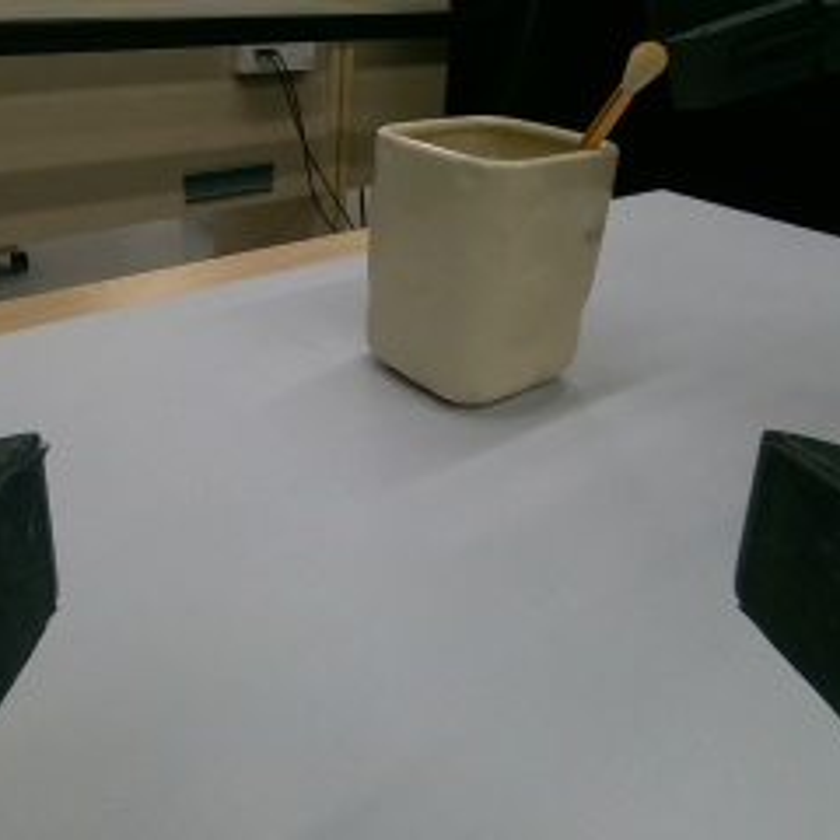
[INFO] grip width for the cup seen at (495,190): 9 cm
[INFO] measured depth of the cup seen at (495,190): 28 cm
